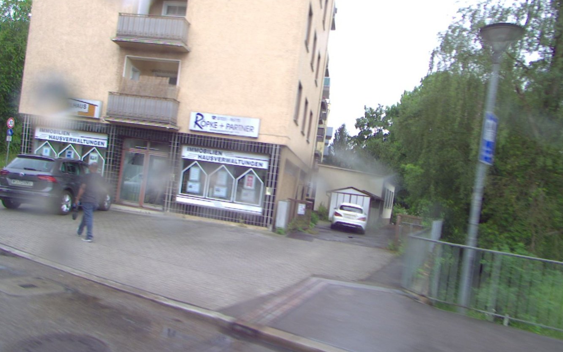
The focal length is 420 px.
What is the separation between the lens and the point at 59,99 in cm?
1628

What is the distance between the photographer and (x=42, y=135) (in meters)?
16.8

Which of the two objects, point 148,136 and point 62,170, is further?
point 148,136

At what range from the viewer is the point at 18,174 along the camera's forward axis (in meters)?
11.2

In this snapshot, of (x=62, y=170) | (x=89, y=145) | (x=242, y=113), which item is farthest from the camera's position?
(x=89, y=145)

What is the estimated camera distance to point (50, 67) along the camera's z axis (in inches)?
654

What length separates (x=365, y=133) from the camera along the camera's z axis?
222 feet

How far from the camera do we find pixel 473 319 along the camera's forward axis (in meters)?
17.4

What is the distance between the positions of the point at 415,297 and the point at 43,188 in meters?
9.91

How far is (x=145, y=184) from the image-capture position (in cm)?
1624

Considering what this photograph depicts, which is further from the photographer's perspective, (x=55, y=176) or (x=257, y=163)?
(x=257, y=163)

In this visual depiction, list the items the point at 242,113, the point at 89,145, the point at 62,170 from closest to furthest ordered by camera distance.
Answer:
1. the point at 62,170
2. the point at 242,113
3. the point at 89,145

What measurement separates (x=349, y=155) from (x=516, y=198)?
1503 inches

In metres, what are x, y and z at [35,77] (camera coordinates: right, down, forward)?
(-9.91, -3.82, 16.66)

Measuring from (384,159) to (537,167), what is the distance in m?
35.9

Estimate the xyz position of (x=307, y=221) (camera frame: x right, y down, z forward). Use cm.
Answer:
(128, 216, 2045)

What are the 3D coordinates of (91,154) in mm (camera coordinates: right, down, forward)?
(-9191, -977, 19915)

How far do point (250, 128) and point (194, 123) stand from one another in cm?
215

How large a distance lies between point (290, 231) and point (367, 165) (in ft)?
135

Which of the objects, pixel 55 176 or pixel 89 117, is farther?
pixel 89 117

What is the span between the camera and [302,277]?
25.4 ft

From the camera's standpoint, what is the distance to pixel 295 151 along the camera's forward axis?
17230 millimetres

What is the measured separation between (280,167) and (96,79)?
7.96 meters
